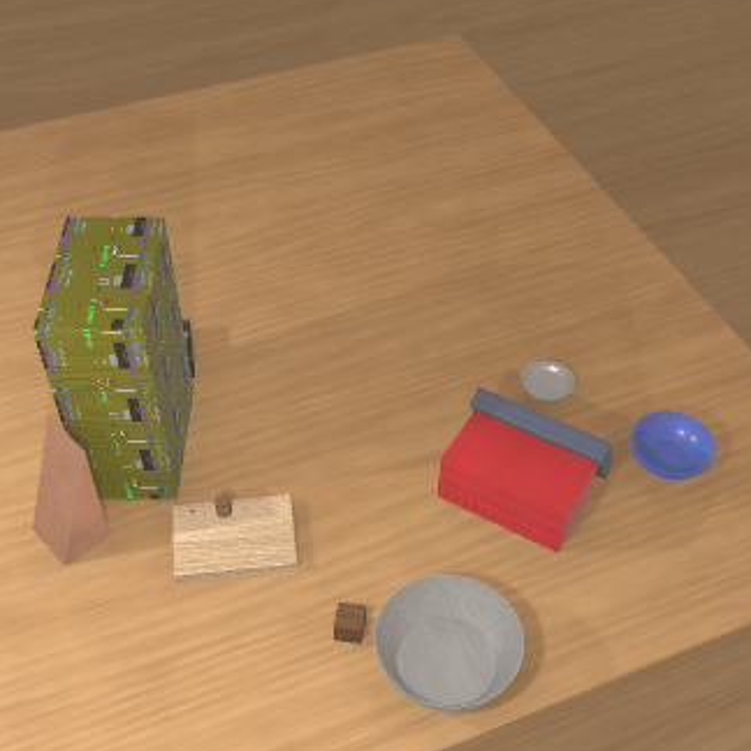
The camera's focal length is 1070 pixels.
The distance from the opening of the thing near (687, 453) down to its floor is 1 in.
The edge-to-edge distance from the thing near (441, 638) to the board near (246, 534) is 4 in.
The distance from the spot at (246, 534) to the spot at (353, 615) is 6 in.
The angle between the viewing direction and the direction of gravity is 44°.
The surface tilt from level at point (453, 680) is 0°.
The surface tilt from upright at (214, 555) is 90°.
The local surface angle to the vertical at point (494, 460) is 90°.
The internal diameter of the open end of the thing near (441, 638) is 5 in.
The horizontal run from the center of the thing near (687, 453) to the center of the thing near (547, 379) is 6 in.
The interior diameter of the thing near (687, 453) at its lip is 3 in.
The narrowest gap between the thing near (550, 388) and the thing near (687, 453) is 3 in.
